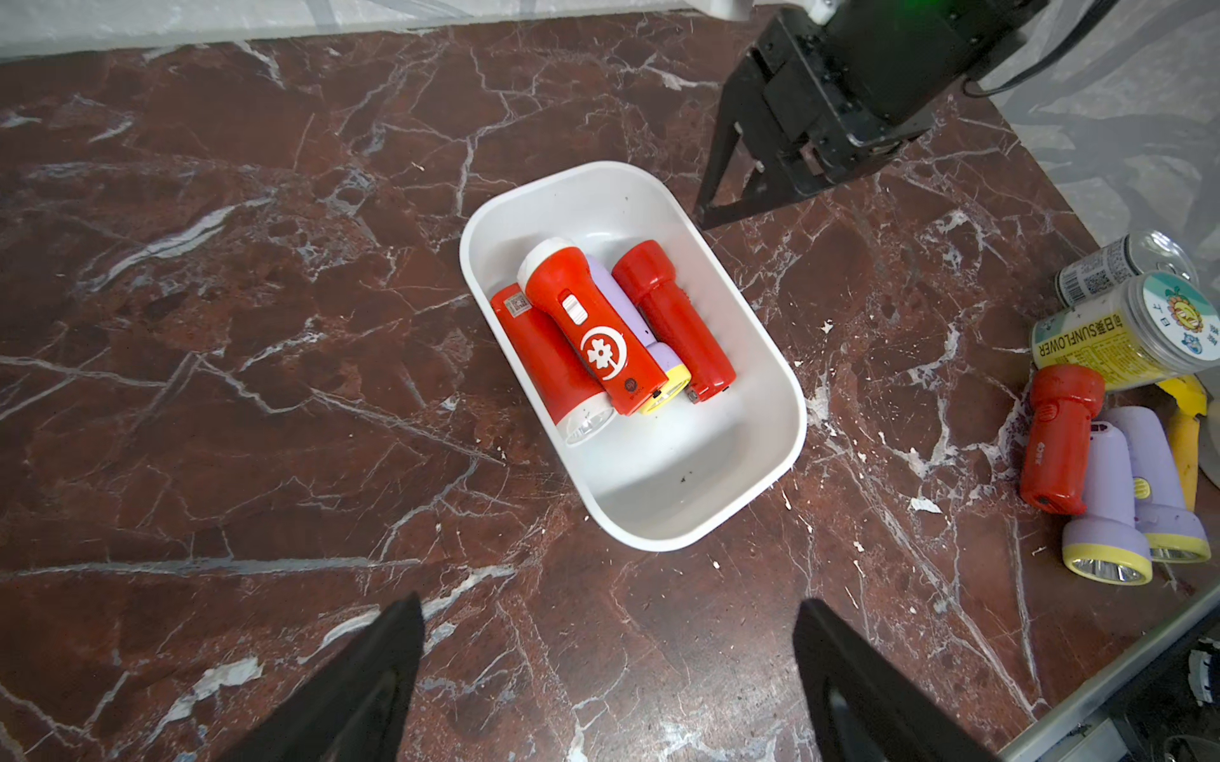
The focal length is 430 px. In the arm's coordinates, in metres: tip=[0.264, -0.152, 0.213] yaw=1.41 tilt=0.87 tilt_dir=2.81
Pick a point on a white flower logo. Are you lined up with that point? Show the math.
White flower logo: pixel (600, 355)
Going straight down, the gripper lands at: (546, 582)
Error right in the image ≈ 0.024 m
Error up in the image ≈ 0.125 m
Image right, in the arm's axes = (cos(yaw), sin(yaw)) = (cos(1.41), sin(1.41)) = (0.160, 0.987)
Image up, in the arm's axes = (-sin(yaw), cos(yaw)) = (-0.987, 0.160)
Move = error right × image right + error up × image up = 0.024 × (0.160, 0.987) + 0.125 × (-0.987, 0.160) = (-0.120, 0.044) m
New position = tip + move = (0.264, -0.152) + (-0.120, 0.044) = (0.144, -0.108) m
Distance to move = √((-0.120)² + 0.044²) = 0.128 m
Lined up (within 0.02 m)? 0.128 ≥ 0.02, so no
